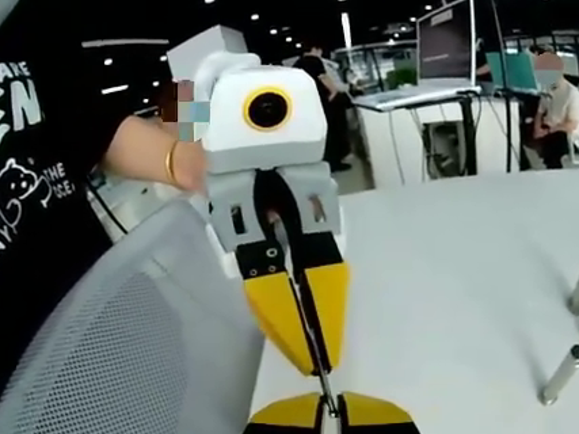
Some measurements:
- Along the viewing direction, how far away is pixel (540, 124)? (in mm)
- About 1486 mm.
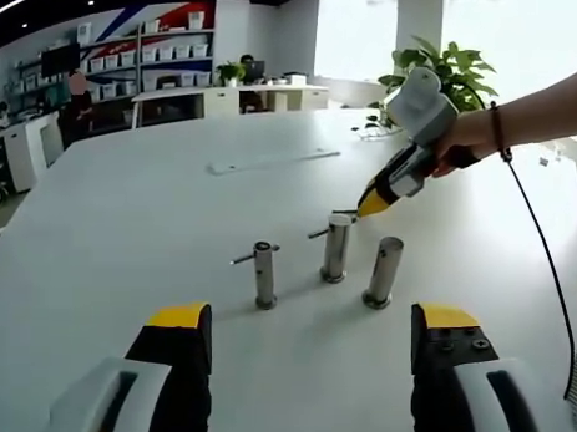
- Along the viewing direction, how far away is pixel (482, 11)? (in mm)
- About 1424 mm.
